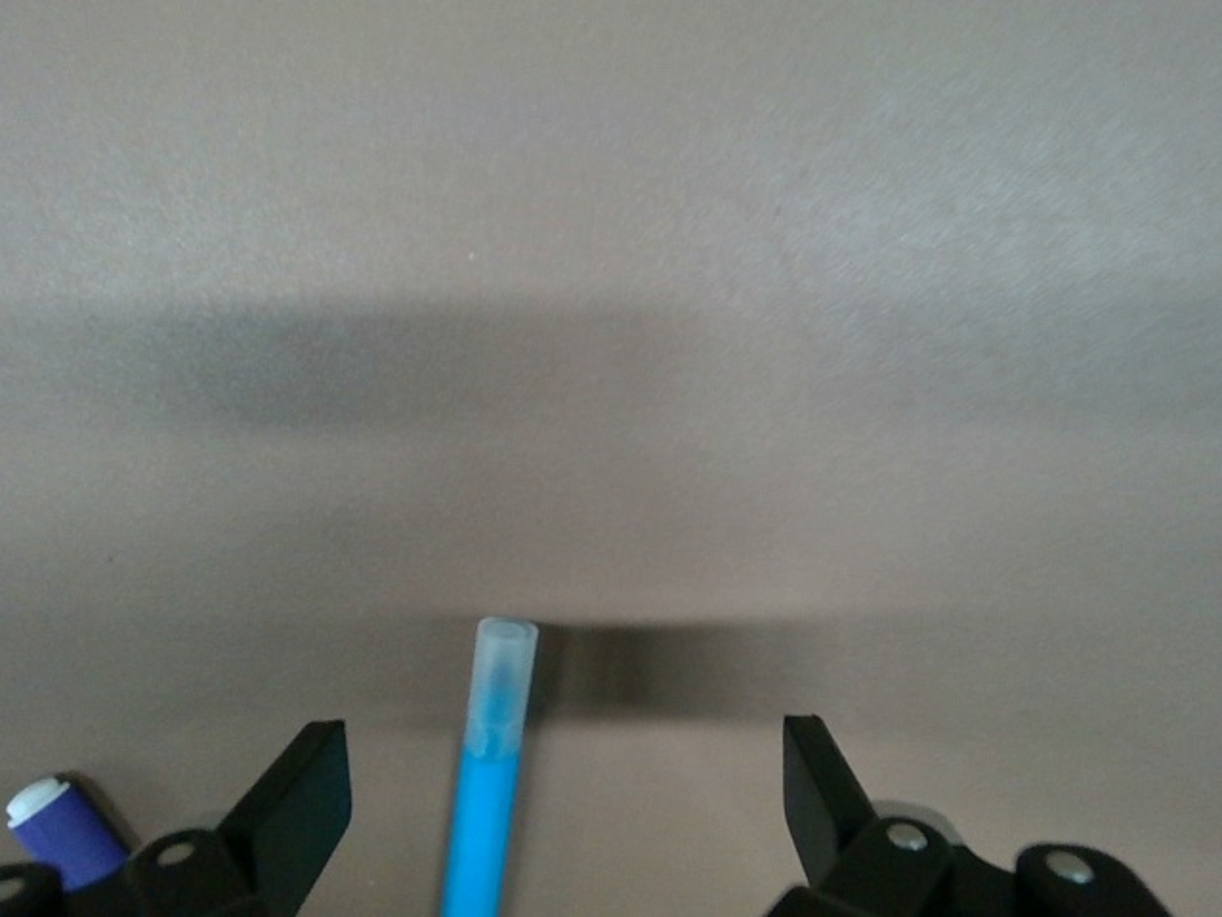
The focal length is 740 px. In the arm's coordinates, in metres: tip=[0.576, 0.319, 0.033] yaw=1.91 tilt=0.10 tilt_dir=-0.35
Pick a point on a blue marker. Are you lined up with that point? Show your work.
Blue marker: at (506, 640)
Spot straight below the gripper: (581, 664)
Gap right in the image ≈ -0.018 m
Gap up in the image ≈ 0.009 m
Image right, in the arm's axes = (cos(yaw), sin(yaw)) = (cos(1.91), sin(1.91)) = (-0.333, 0.943)
Image up, in the arm's axes = (-sin(yaw), cos(yaw)) = (-0.943, -0.333)
Move = gap right × image right + gap up × image up = -0.018 × (-0.333, 0.943) + 0.009 × (-0.943, -0.333) = (-0.002, -0.020) m
New position = tip + move = (0.576, 0.319) + (-0.002, -0.020) = (0.574, 0.299) m
Length of the move = √((-0.002)² + (-0.020)²) = 0.02010 m
Lined up (within 0.02 m)? 0.02010 ≥ 0.02, so no
